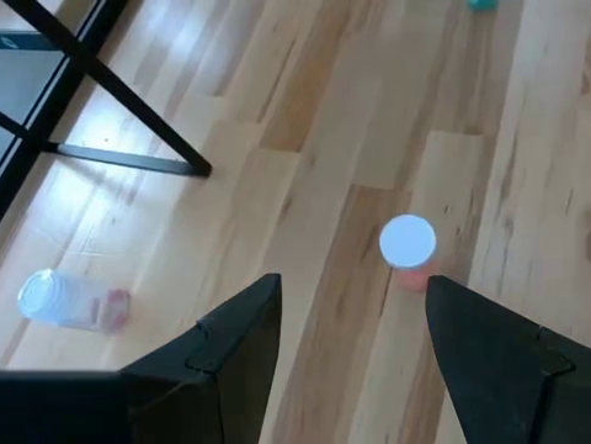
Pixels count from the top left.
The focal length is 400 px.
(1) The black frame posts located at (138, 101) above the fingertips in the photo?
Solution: yes
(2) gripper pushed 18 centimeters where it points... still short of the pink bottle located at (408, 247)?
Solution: no
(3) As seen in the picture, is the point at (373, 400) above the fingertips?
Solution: no
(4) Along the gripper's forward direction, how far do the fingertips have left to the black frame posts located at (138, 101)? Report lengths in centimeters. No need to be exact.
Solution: approx. 15 centimeters
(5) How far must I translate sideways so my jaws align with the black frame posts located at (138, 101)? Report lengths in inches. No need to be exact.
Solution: left 5 inches
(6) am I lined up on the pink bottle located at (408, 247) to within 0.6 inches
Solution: no
